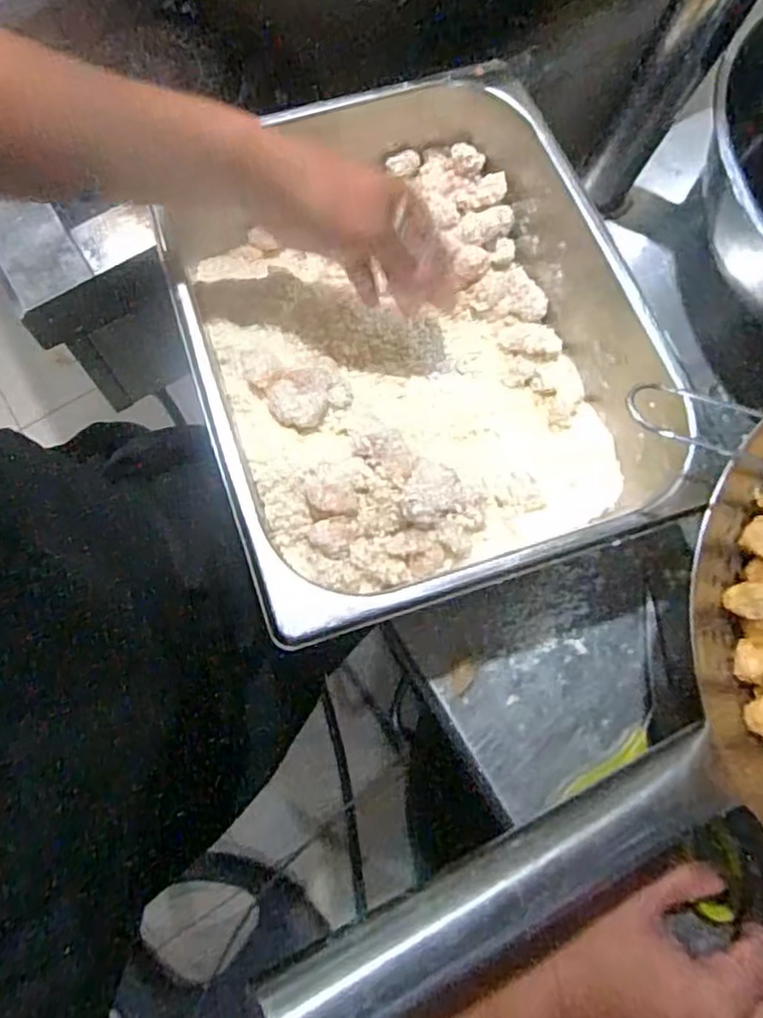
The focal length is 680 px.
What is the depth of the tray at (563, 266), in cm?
43.7
